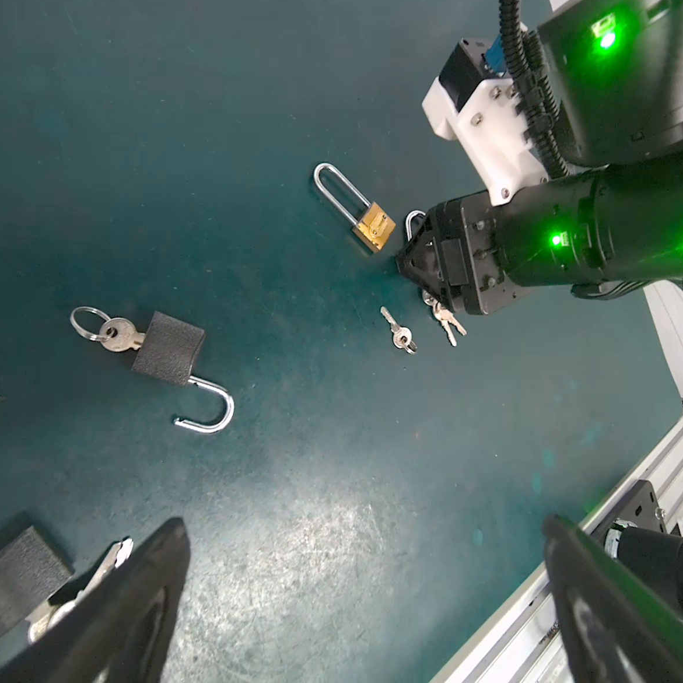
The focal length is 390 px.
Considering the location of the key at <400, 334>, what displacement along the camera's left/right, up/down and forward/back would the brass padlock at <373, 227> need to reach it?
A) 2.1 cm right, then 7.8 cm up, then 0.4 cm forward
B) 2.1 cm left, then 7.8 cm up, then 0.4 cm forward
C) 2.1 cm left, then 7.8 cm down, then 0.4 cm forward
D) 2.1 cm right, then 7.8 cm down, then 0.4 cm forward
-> D)
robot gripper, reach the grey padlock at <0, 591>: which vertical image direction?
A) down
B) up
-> A)
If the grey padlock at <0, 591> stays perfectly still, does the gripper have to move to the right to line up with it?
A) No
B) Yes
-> A)
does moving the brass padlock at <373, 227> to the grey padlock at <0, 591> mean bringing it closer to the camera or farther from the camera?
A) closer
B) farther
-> A)
